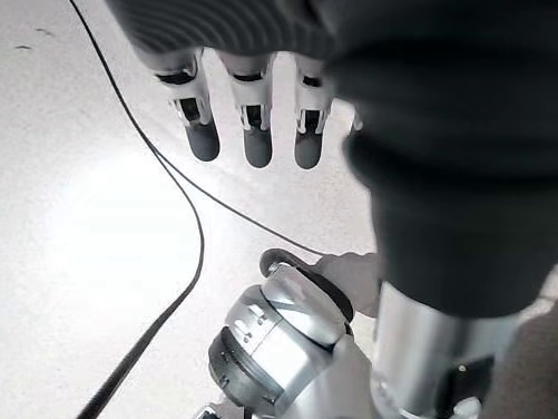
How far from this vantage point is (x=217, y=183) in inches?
24.63

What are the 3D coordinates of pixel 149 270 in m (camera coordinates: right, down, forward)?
(-0.236, 0.112, 0.610)

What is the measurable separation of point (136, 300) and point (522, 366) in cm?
70.7

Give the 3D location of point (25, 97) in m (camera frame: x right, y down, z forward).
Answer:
(-0.470, -0.202, 0.666)

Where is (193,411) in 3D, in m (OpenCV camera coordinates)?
(-0.156, 0.366, 0.573)

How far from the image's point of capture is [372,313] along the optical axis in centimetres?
59.1

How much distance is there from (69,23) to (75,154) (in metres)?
0.24

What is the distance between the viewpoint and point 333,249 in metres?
0.60

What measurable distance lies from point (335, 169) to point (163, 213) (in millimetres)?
321

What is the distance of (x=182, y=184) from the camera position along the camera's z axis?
62.7 centimetres

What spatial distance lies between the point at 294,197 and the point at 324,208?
5.8 centimetres

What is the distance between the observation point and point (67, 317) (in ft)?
2.01

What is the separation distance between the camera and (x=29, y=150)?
2.142 feet

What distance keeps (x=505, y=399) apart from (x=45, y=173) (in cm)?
93.3

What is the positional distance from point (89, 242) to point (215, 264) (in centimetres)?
23.6

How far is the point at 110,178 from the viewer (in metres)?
0.63

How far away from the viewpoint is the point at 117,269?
0.61 metres

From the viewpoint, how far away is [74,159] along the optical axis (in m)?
0.64
